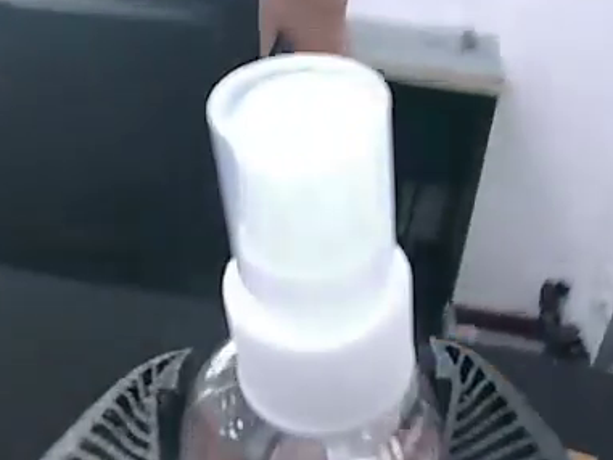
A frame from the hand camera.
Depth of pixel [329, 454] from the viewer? Somewhere near 10.7 cm.
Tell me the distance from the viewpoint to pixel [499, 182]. Pixel [499, 182] sits about 140.3 cm away.
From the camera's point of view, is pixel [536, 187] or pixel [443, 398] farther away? I think pixel [536, 187].
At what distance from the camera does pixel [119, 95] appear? Estimated at 68.8 cm.
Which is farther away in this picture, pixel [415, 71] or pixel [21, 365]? Pixel [415, 71] is the farther one.
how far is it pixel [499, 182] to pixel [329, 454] roughly 135.4 cm
